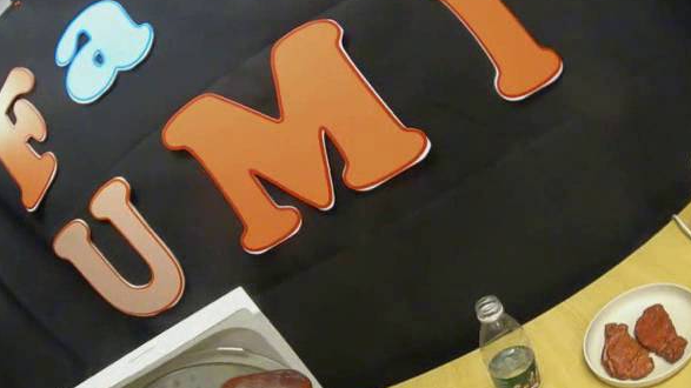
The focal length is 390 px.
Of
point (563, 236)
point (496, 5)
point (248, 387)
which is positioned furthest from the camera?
point (563, 236)

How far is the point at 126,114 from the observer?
1.979ft

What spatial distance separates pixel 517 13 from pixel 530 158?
290 millimetres

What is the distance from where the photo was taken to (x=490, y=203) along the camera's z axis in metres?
0.61

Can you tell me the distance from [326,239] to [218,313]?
0.37 m

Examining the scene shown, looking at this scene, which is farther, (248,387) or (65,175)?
(65,175)

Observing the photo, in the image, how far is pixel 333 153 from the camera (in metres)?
0.61

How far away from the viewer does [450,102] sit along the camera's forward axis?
584 millimetres

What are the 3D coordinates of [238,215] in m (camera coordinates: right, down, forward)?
(-0.184, 0.041, 0.632)

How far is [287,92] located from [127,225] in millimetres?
421

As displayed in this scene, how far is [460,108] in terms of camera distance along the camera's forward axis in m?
0.58

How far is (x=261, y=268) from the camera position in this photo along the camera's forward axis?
2.135ft

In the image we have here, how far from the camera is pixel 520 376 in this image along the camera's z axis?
0.40 m

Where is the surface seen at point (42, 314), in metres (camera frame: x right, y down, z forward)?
(-0.762, 0.337, 0.689)

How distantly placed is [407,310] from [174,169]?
1.677 ft

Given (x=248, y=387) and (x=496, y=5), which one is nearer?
(x=248, y=387)

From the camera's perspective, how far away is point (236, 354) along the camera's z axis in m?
0.28

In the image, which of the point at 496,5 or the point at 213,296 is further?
the point at 213,296

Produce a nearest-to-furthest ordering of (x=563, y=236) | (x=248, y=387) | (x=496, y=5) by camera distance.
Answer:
(x=248, y=387)
(x=496, y=5)
(x=563, y=236)

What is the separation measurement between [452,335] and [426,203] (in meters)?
0.29

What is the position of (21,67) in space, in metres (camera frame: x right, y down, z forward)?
(-0.702, -0.381, 0.590)

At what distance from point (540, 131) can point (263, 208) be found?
1.671ft

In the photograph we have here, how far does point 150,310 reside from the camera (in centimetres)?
68.9
